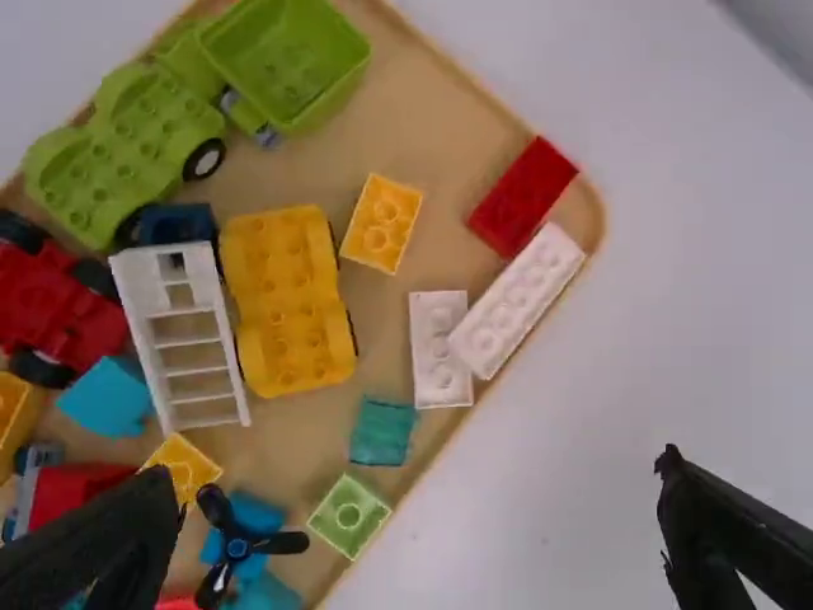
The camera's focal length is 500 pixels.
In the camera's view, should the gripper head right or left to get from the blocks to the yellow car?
left

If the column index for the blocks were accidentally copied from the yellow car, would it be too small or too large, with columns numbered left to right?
too small

